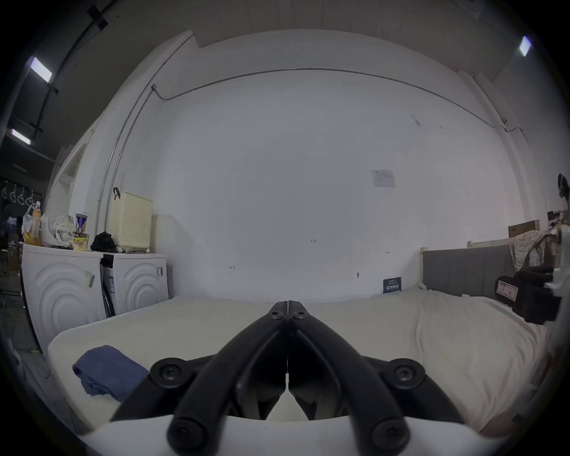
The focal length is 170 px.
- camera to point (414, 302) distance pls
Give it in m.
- Looking through the camera, point (414, 302) is about 0.762m away.
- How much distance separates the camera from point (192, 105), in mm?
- Point (192, 105) is at a depth of 1619mm.
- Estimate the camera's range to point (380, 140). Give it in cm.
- Point (380, 140) appears at a camera distance of 134.9cm.
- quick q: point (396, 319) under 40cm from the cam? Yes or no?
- no
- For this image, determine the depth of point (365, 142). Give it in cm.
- Point (365, 142) has a depth from the camera of 135.5cm.
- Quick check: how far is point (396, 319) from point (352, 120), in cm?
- The distance of point (396, 319) from point (352, 120) is about 172.8cm.
